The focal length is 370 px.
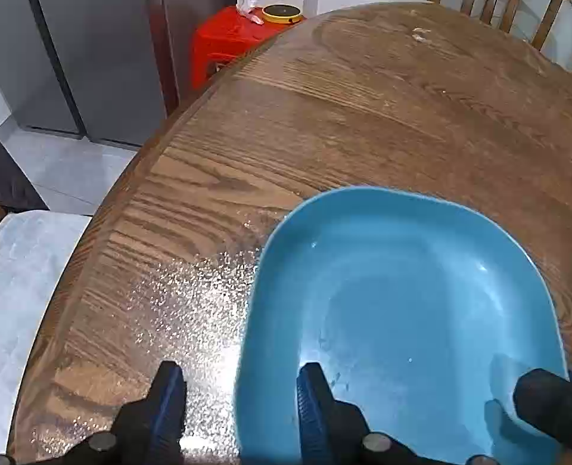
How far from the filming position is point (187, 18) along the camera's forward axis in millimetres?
931

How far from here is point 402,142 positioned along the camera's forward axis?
20.8 centimetres

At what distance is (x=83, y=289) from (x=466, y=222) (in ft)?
0.565

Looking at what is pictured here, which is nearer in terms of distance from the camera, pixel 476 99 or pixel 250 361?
pixel 250 361

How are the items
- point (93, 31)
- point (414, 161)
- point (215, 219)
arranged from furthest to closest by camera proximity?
point (93, 31) > point (414, 161) > point (215, 219)

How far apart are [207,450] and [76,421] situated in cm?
5.3

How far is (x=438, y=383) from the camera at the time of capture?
0.126 m

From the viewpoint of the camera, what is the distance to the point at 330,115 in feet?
0.700

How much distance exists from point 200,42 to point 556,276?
3.239ft

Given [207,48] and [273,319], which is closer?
[273,319]

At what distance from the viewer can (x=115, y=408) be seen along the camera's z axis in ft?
0.372

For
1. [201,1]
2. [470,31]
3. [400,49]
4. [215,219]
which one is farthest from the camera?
[201,1]

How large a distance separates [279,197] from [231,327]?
0.222 ft

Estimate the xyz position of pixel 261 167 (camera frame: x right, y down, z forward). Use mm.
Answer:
(-12, -33, 184)

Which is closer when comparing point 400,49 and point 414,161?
point 414,161

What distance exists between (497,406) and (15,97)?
5.455ft

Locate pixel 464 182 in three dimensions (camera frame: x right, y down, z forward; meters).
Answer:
(0.105, -0.032, 0.196)

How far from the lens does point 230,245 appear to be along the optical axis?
157 millimetres

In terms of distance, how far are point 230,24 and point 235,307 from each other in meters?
1.014

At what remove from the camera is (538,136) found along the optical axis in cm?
24.4

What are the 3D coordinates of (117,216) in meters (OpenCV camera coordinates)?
(-0.079, -0.009, 0.161)

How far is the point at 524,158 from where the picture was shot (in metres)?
0.222

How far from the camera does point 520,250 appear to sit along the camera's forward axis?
143 mm
